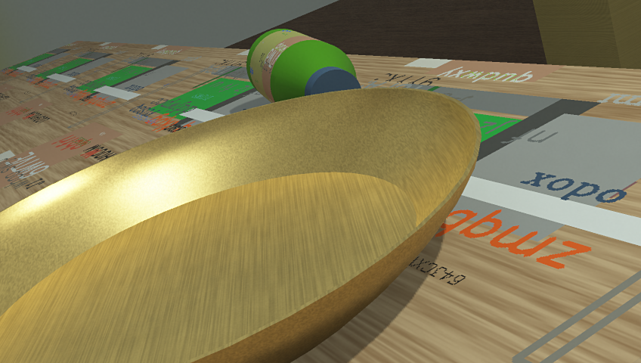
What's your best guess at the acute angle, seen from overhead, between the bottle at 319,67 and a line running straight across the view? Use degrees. 74
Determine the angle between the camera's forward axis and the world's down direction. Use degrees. 71
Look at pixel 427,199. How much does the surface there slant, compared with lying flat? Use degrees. 37
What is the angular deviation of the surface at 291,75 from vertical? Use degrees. 38
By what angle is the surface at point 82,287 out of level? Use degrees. 0
